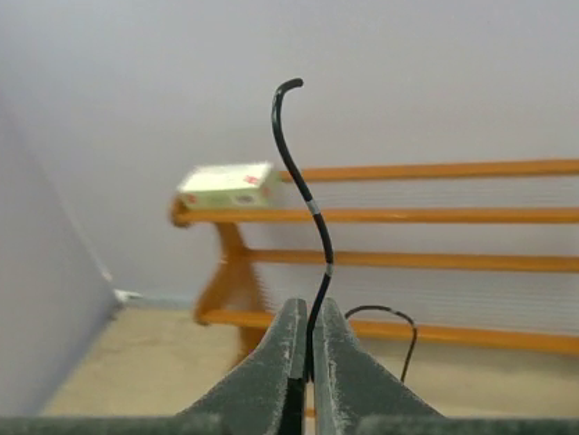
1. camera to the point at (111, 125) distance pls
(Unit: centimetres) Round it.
92 centimetres or so.
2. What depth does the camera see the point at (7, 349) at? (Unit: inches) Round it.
That's 38 inches.
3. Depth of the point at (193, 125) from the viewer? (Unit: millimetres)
Close to 856 millimetres.
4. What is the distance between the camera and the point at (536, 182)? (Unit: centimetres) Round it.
About 68 centimetres.
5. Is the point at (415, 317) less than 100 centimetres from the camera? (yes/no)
yes
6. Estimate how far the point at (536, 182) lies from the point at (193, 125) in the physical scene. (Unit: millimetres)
Best guess: 460 millimetres.
